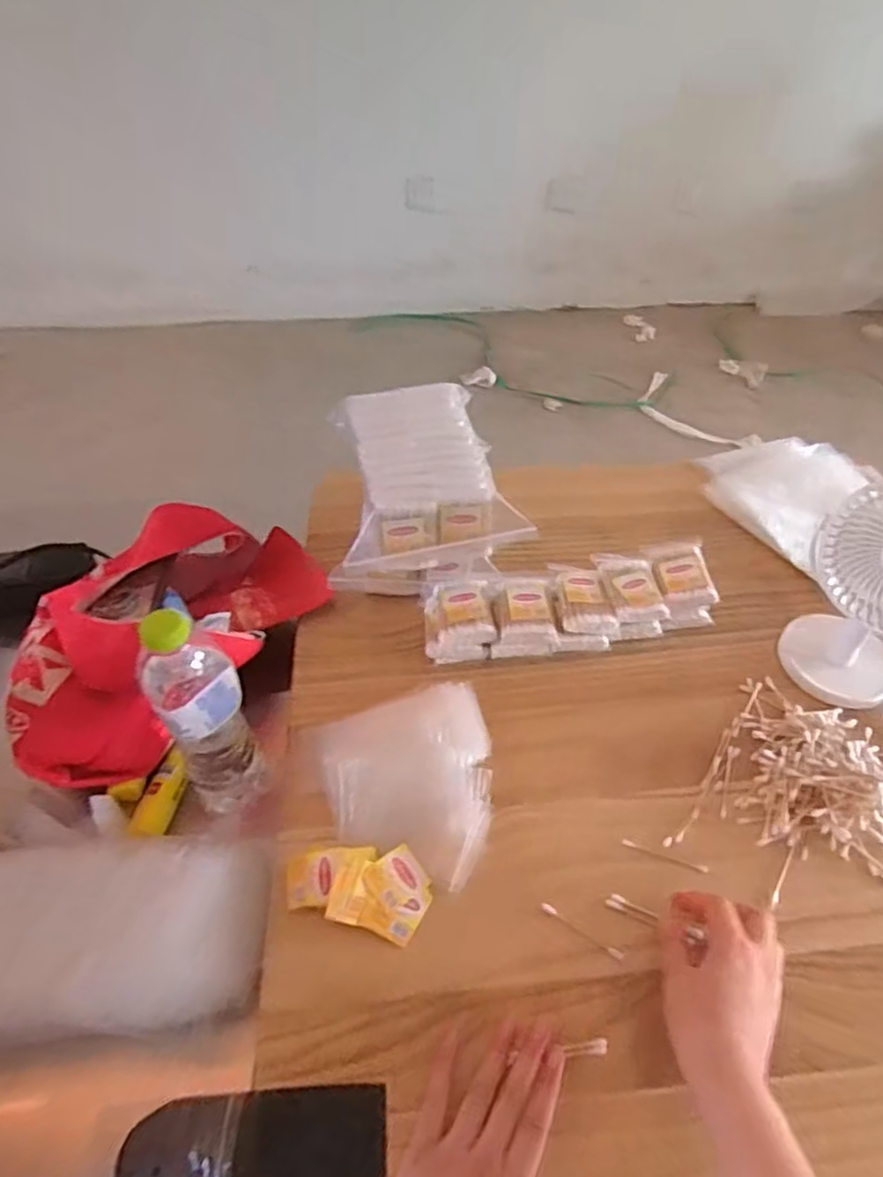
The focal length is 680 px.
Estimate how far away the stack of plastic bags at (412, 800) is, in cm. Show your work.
Edge pixels: (449, 681), (447, 892)
True size ≈ 17.9 cm
Size in pixels = √((449 - 447)² + (892 - 681)²) = 211 px
Distance = focal length · true size / size in pixels = 680 · 17.9 / 211 = 57.7 cm
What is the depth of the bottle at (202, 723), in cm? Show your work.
Edge pixels: (152, 611), (251, 800)
True size ≈ 17.7 cm
Size in pixels = √((251 - 152)² + (800 - 611)²) = 213 px
Distance = focal length · true size / size in pixels = 680 · 17.7 / 213 = 56.5 cm
